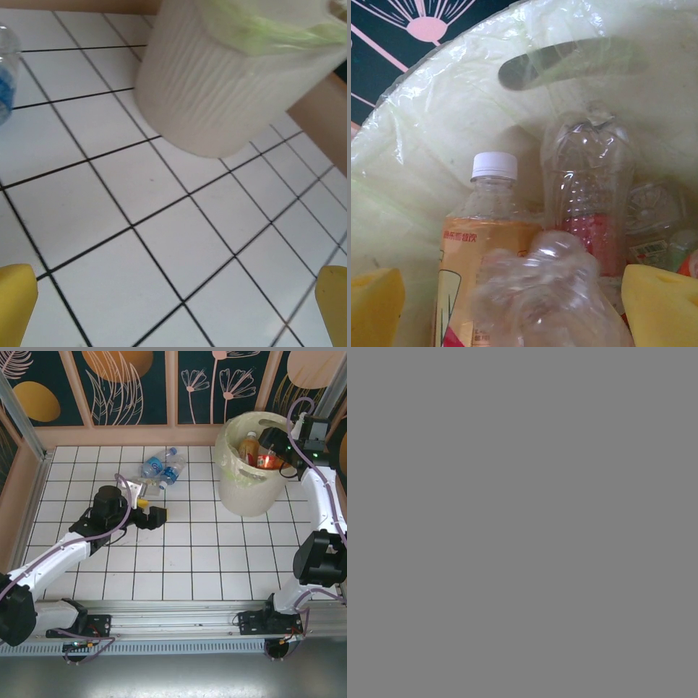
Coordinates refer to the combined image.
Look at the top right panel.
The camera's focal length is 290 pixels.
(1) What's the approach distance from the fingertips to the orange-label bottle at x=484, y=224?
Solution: approximately 6 centimeters
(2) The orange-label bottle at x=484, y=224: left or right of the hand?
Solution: left
